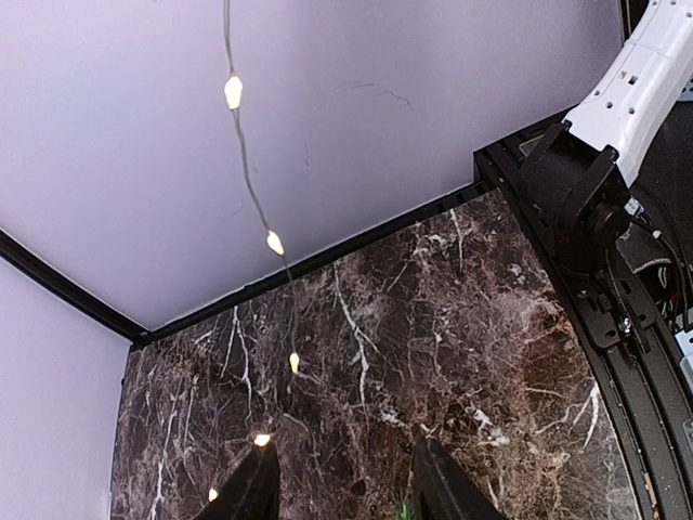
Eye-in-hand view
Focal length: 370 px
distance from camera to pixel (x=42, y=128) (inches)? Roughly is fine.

~14in

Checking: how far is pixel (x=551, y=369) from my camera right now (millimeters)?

~287mm

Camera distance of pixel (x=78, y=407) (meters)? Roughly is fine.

~0.52m

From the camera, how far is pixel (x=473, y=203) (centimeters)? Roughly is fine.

~43cm

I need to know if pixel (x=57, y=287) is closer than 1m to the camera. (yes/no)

Yes

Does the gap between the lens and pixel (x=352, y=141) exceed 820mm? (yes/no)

No

